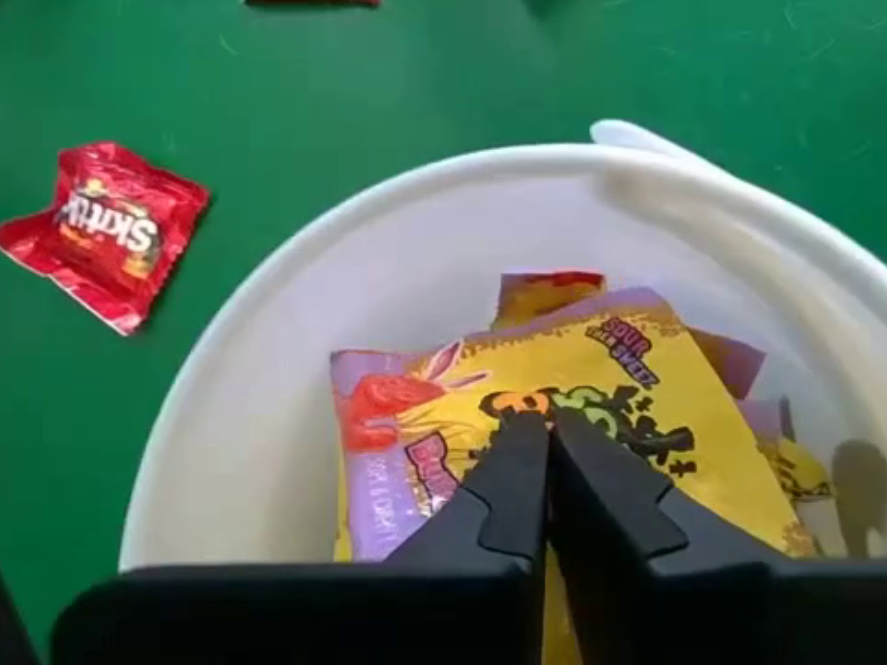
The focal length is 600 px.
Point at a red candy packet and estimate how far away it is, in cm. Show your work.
Pixel: (106, 241)
Edge pixels: (59, 284), (143, 162)
Span in the image = √((143 − 59)² + (284 − 162)²) = 148 px
True span ≈ 6.5 cm
Depth = focal length × true span ÷ span in the image = 600 × 6.5 ÷ 148 = 26.4 cm
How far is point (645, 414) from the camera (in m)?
0.11
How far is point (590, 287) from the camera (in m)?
0.13
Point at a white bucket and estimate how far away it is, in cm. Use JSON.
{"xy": [381, 279], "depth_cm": 11.8}
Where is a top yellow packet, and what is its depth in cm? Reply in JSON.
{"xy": [603, 359], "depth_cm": 12.0}
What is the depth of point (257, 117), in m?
0.26
